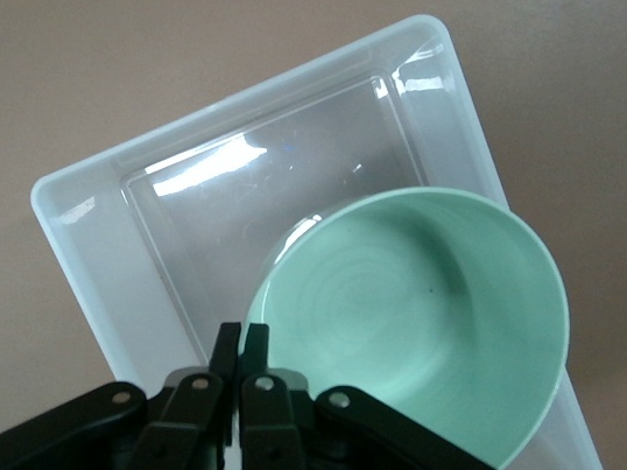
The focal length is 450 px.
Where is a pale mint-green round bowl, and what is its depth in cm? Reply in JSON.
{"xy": [422, 297], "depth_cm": 21.2}
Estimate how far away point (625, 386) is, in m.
0.352
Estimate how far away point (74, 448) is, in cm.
9.7
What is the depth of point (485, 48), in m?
0.325
